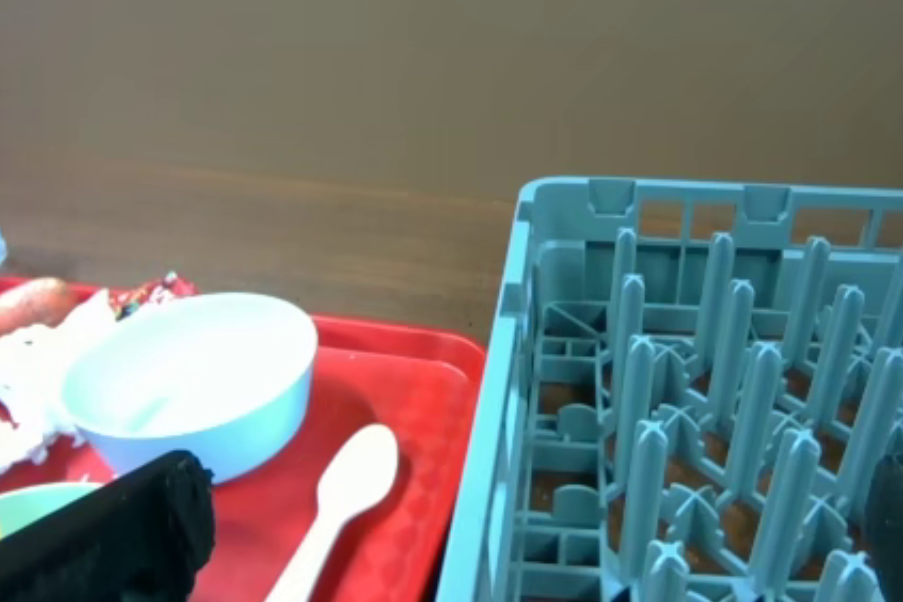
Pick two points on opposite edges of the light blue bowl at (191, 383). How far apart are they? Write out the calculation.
True span ≈ 11.4 cm
Edges: (62, 388), (308, 388)
Span in pixels = 308 − 62 = 246 px
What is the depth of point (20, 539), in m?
0.066
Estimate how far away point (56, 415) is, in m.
0.341
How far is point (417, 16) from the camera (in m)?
0.597
